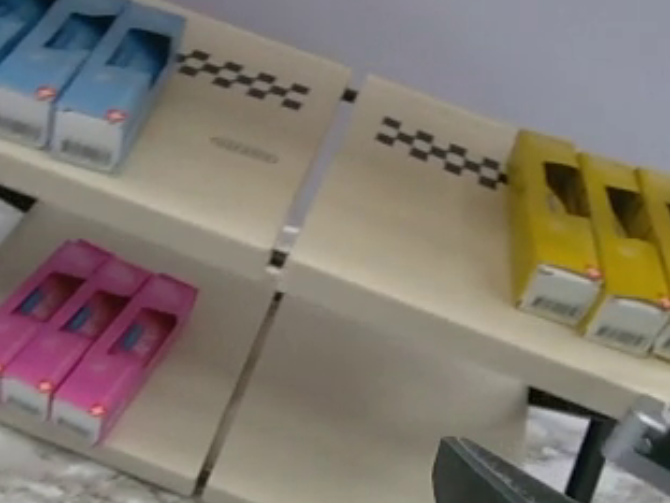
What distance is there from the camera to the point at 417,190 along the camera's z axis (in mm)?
541

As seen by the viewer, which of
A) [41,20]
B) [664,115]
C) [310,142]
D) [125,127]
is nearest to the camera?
[125,127]

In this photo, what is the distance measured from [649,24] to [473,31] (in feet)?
0.49

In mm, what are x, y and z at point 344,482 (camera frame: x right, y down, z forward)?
(7, 167, 601)

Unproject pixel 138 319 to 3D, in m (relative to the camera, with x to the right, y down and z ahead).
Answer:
(-0.149, 0.051, 0.624)

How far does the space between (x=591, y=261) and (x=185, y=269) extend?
37.1 cm

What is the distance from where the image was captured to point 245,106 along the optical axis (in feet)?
1.84

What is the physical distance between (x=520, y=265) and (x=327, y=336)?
269mm

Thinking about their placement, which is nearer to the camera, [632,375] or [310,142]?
[632,375]

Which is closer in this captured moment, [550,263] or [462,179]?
[550,263]

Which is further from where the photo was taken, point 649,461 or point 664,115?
point 664,115

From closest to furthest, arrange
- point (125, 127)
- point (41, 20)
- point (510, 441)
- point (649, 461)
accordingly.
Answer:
point (649, 461), point (125, 127), point (41, 20), point (510, 441)

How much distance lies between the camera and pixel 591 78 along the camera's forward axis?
31.79 inches

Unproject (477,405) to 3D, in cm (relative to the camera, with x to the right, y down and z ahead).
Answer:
(11.8, 12.8, 70.8)

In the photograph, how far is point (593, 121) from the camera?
0.84 meters

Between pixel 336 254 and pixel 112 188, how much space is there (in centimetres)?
12.4

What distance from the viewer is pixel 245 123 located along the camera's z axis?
1.778 feet

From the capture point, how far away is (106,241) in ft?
2.35

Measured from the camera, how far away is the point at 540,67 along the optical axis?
79.6 cm

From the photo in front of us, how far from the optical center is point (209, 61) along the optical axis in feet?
1.95

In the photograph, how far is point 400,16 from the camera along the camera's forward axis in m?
0.75

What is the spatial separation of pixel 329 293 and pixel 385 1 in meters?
0.38

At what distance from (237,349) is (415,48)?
30.9 centimetres
